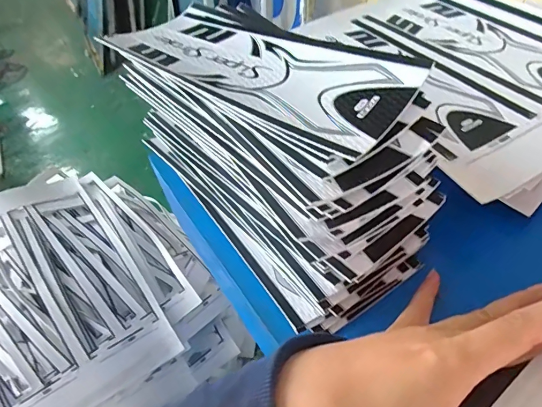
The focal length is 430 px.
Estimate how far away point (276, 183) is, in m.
0.292
